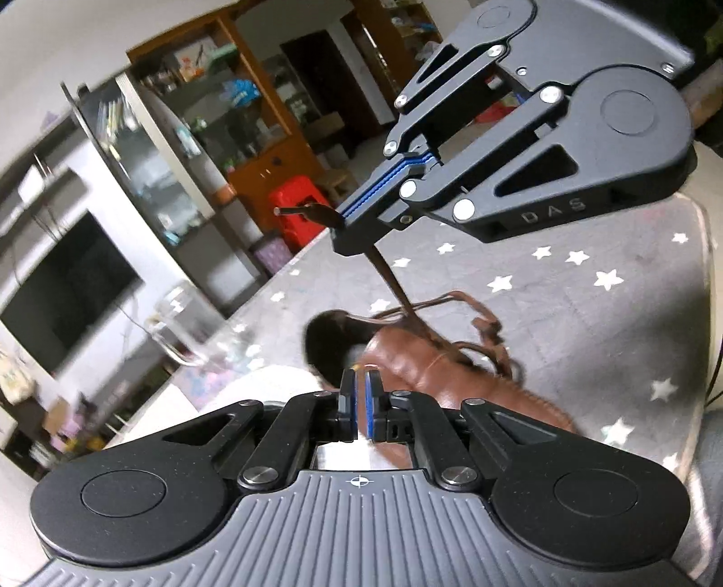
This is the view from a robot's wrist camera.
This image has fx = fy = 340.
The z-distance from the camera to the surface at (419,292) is 363 millimeters.
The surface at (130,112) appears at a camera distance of 1410 millimeters.
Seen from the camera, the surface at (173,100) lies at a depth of 1795 millimeters.
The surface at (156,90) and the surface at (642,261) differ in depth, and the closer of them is the surface at (642,261).
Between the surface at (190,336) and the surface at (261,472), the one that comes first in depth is the surface at (261,472).
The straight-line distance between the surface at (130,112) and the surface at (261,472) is 2233 millimeters.
